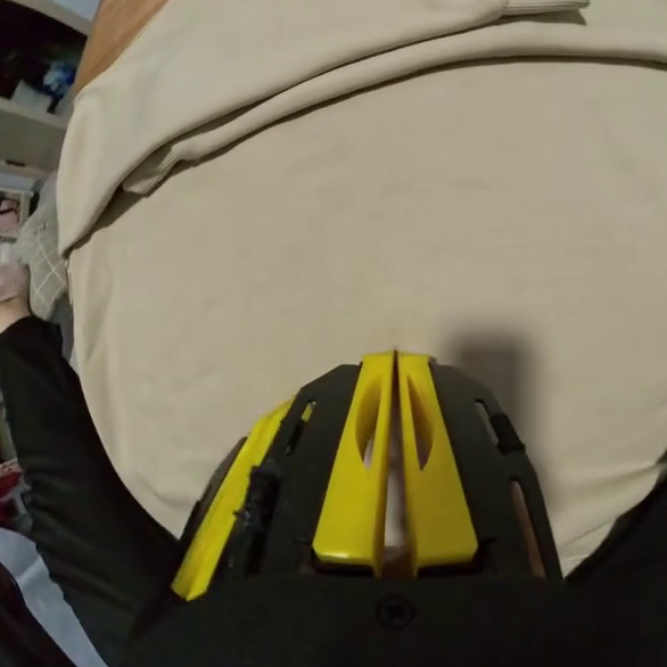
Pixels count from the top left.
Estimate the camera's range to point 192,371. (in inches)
The depth is 9.3 inches.
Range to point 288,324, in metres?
Roughly 0.205 metres.
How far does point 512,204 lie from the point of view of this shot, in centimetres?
About 15.5 centimetres.
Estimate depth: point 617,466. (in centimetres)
I'd say 13.5 centimetres.
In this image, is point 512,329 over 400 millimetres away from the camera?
No.
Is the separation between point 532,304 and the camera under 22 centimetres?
Yes.
